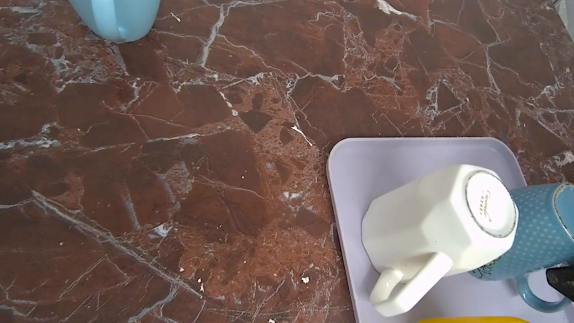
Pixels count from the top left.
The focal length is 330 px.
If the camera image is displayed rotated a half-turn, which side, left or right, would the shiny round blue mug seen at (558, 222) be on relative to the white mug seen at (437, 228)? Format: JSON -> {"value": "left"}
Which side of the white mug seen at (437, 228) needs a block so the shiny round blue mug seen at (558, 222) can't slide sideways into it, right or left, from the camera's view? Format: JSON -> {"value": "right"}
